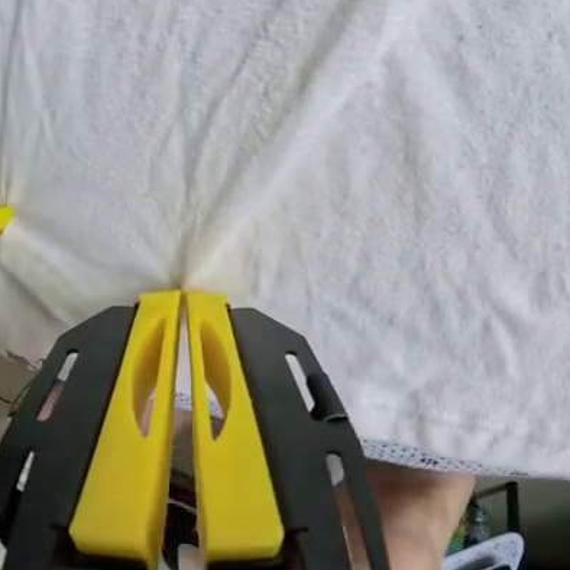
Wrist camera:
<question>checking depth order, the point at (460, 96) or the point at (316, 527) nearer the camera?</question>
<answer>the point at (316, 527)</answer>
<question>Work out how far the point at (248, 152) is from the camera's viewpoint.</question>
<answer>0.135 metres</answer>
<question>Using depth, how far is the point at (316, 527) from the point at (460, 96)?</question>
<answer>0.118 metres</answer>
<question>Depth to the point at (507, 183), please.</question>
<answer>0.121 metres</answer>
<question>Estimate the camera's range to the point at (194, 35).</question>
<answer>0.122 metres</answer>
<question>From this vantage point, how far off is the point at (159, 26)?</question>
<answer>0.122 metres</answer>
